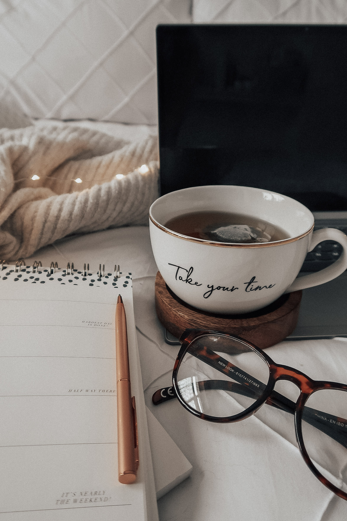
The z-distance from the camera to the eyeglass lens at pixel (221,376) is 236 mm.
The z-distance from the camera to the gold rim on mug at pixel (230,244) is 226 mm.
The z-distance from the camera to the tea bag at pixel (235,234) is 270 mm.
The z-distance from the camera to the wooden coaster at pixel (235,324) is 255 mm.
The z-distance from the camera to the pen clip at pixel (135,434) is 186 mm.
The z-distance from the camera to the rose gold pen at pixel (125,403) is 195 mm.
